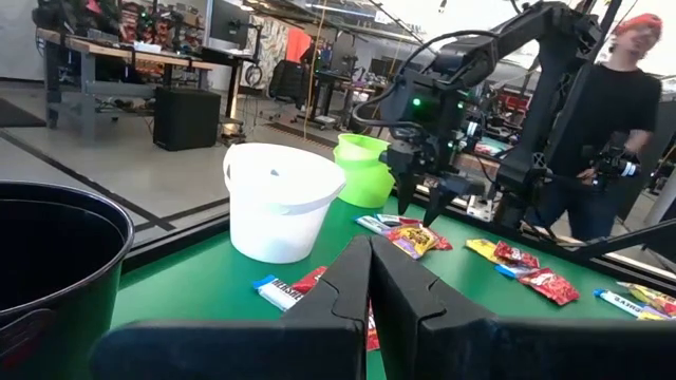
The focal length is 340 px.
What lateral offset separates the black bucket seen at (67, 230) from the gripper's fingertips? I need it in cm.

left: 20.9 cm

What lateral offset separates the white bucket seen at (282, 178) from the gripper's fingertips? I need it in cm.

left: 9.7 cm

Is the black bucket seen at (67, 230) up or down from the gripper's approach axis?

down

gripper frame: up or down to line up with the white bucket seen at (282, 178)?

down

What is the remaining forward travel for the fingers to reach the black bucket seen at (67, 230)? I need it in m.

0.124 m

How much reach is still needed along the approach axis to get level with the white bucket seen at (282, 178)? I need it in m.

0.386 m

